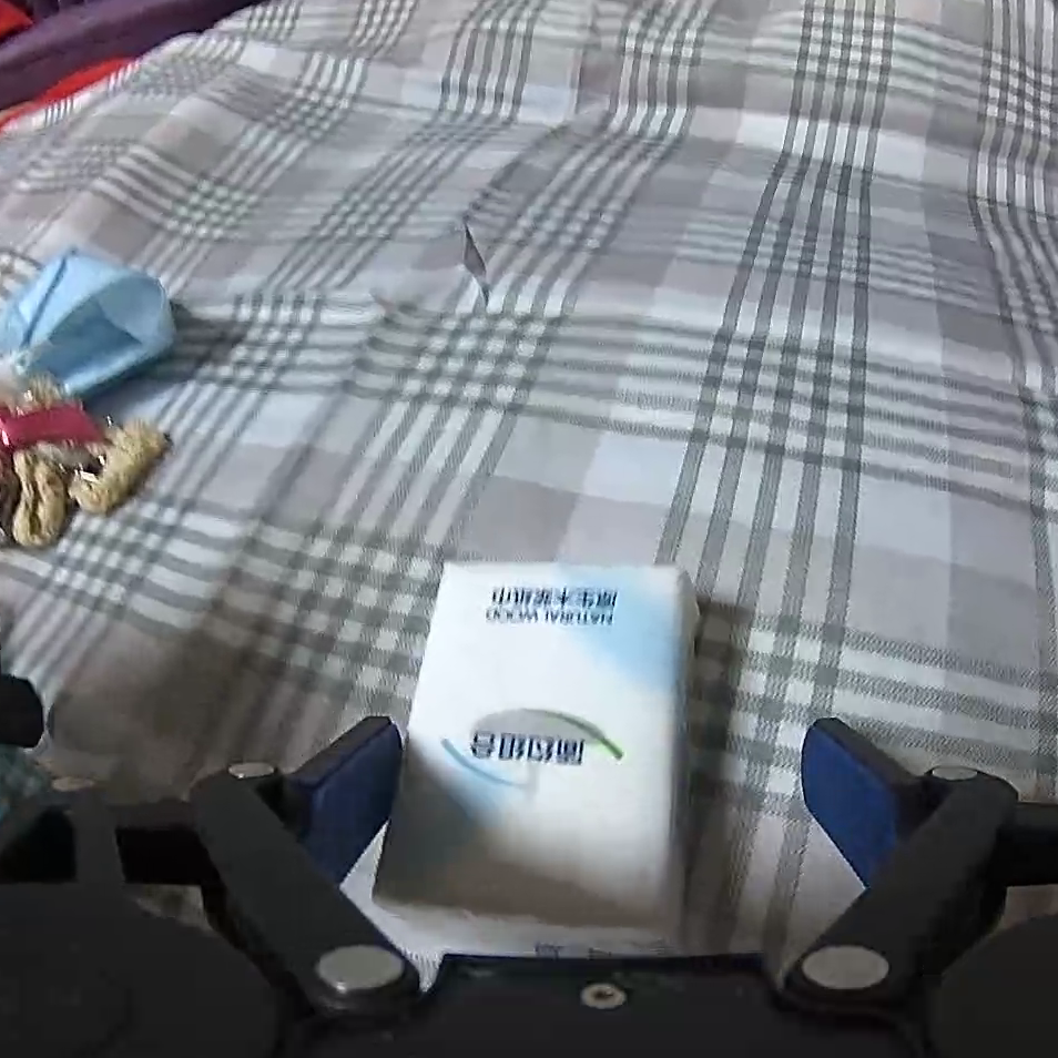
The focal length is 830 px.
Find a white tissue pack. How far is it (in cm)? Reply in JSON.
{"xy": [540, 802], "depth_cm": 12.3}
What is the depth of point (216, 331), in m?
0.291
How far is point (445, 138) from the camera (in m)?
0.385
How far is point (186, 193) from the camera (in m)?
0.357
